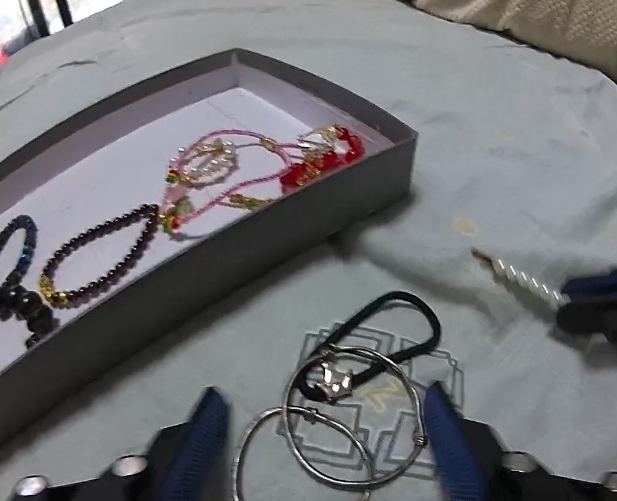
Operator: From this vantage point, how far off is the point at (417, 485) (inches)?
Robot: That's 3.7 in.
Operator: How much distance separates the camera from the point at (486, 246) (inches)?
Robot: It's 6.3 in away.
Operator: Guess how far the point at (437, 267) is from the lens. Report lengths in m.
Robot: Around 0.154 m.
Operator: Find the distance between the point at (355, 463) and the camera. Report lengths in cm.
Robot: It's about 10.0 cm away.
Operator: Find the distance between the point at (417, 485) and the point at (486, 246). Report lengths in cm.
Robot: I'd say 11.4 cm.
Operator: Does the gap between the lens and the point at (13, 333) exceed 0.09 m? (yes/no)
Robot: Yes
